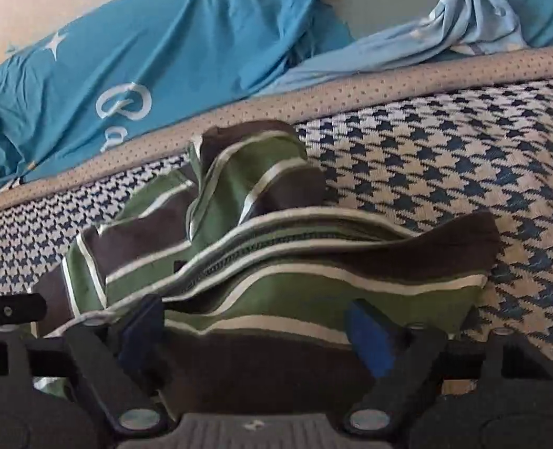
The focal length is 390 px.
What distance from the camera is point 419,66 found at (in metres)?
0.32

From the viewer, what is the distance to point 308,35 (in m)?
0.33

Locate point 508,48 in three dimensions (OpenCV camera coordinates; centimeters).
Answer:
(22.2, -16.4, 29.5)

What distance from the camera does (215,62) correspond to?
1.184 feet

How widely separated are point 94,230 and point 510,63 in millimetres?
401

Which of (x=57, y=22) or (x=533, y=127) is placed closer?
(x=533, y=127)

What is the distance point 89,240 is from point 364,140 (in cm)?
23.8

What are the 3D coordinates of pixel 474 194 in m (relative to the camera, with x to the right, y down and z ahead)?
(0.127, -0.019, 0.226)

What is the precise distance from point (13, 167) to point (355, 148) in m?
0.45

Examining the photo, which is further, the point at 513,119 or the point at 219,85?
the point at 219,85

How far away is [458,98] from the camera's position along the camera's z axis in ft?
0.98

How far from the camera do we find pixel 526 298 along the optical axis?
17.3 centimetres

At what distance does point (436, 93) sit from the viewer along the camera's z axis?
1.028 feet

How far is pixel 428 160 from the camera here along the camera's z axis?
258mm

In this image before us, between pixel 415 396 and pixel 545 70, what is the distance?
0.36 metres

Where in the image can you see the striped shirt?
(277, 263)

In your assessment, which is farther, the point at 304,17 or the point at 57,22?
the point at 57,22

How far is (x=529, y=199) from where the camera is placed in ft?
0.66
